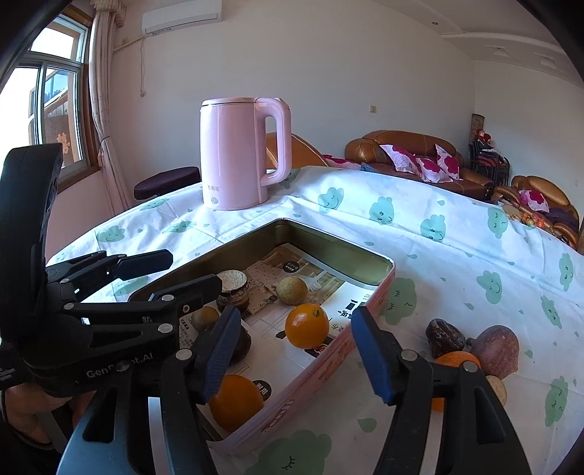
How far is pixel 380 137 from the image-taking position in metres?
2.16

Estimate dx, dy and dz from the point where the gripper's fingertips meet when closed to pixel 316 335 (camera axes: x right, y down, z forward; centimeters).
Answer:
(1.4, 2.3, 2.2)

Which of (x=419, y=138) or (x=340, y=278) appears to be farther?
(x=419, y=138)

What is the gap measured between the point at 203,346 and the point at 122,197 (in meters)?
2.17

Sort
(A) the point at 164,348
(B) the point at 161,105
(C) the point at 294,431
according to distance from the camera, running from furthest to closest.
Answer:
(B) the point at 161,105, (C) the point at 294,431, (A) the point at 164,348

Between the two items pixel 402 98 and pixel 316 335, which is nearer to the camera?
pixel 316 335

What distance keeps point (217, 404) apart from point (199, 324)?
7.8 centimetres

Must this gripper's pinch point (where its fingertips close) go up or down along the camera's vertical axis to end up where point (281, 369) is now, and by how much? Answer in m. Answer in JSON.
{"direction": "down", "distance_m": 0.052}

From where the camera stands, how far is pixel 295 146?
3.760 ft

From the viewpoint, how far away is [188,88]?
152.4 cm

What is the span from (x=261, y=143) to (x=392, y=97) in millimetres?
2801

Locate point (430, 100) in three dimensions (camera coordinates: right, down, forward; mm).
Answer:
(1966, -2192, 2252)

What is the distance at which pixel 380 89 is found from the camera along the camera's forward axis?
2.05 m

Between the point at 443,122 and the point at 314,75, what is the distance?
2211mm

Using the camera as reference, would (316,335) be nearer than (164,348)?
No

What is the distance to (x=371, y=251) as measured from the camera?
0.663 feet

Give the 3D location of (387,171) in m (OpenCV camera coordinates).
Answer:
(0.817, -0.705, 1.774)

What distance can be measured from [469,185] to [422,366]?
3071 mm

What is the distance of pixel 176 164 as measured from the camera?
1859 millimetres

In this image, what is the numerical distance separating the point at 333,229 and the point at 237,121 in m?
0.25

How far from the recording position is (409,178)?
174.0cm

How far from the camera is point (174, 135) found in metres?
1.71

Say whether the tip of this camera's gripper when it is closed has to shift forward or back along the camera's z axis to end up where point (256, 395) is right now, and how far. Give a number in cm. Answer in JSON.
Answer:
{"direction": "back", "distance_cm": 1.9}

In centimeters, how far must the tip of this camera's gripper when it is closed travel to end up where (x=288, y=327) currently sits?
3.8

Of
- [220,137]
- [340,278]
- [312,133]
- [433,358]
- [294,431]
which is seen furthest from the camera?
[312,133]

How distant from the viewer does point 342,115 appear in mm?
2129

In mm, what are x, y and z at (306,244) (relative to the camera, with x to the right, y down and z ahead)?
(14, -8, 267)
